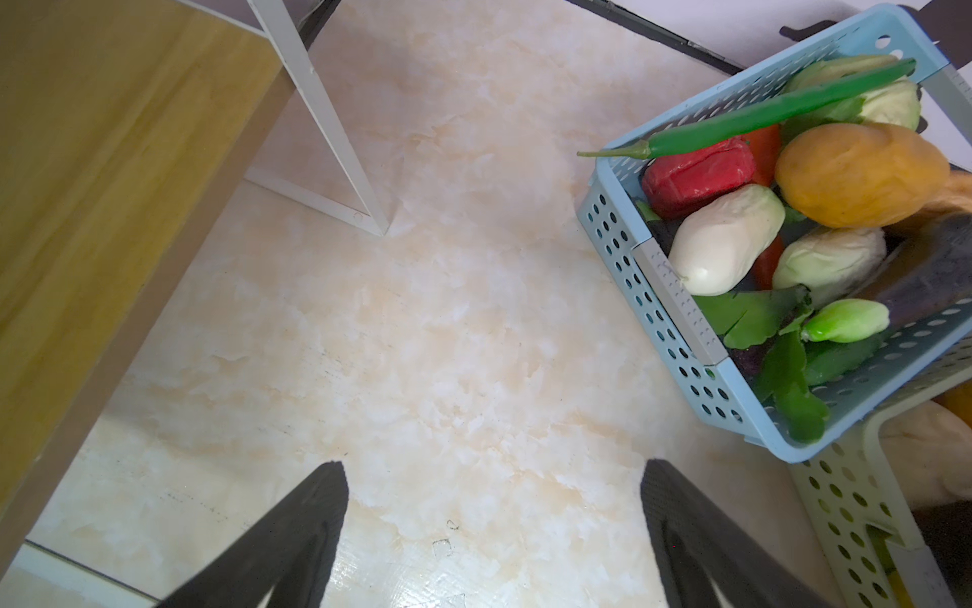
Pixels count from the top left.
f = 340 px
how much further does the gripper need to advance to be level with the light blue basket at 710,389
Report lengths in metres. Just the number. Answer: 0.118
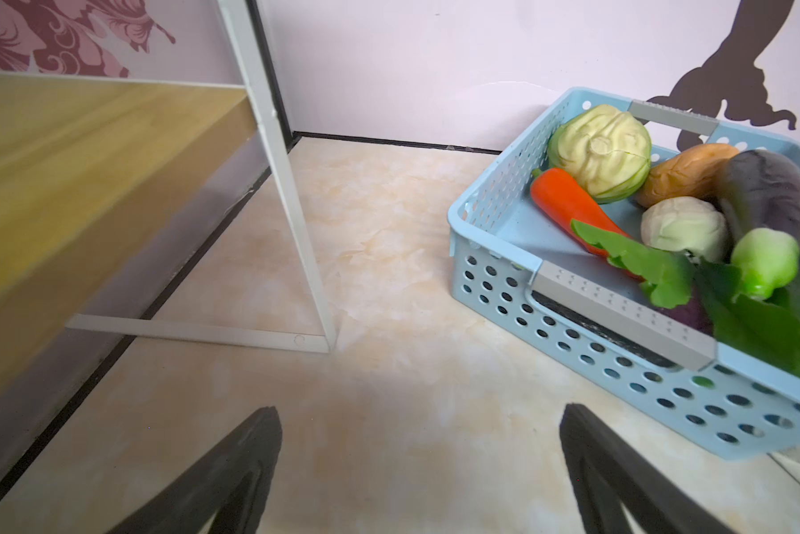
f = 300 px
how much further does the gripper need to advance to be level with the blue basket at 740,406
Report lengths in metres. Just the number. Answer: 0.036
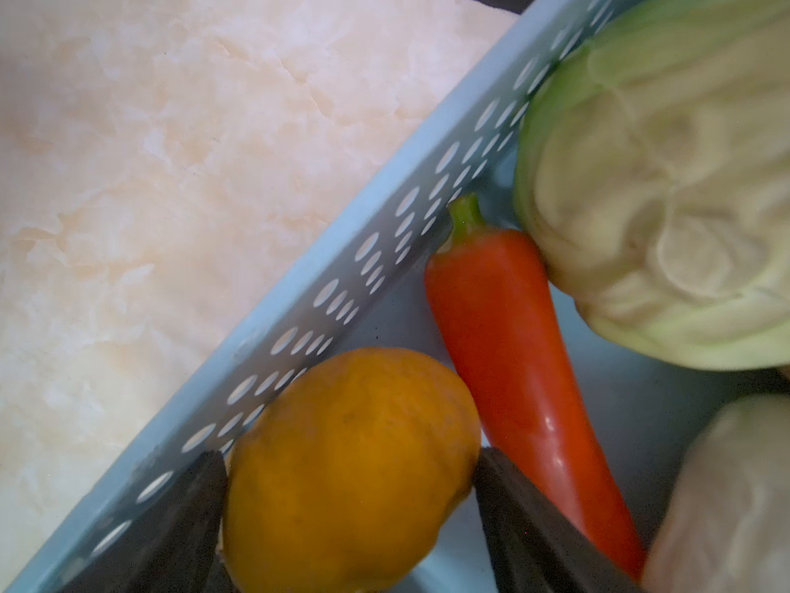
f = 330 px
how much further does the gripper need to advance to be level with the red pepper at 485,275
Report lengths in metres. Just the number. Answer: 0.033
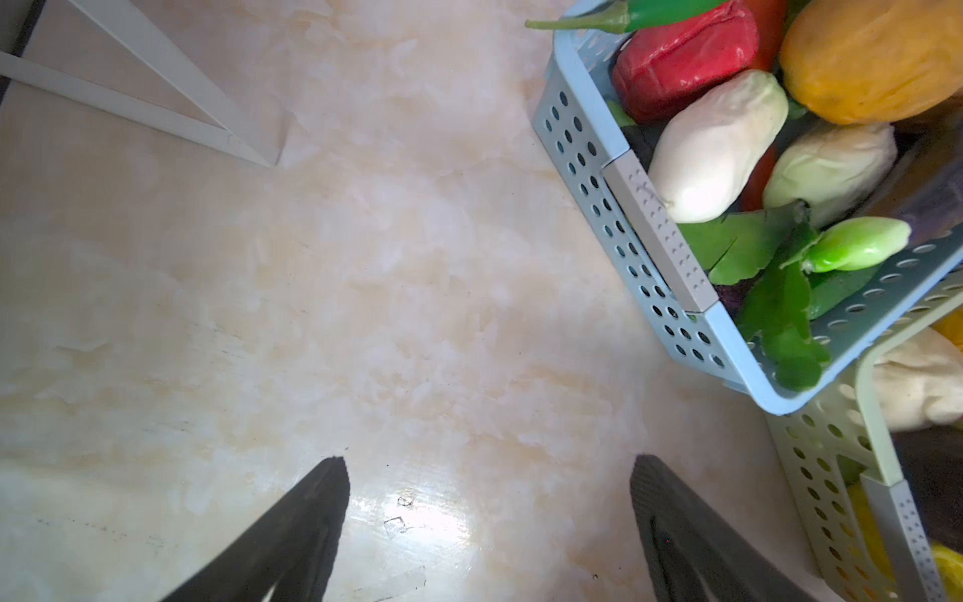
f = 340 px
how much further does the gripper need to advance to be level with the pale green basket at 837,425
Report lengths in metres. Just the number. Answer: 0.078
